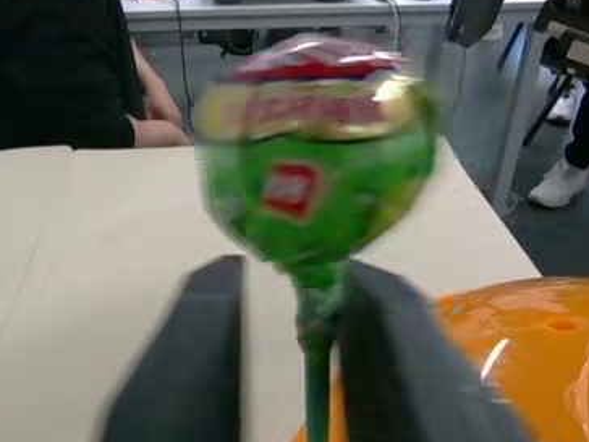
| seated person pixel | [54, 12] |
| pixel of the green stick | [313, 164] |
| viewer distance to the spot at pixel [220, 308] | 8 centimeters |
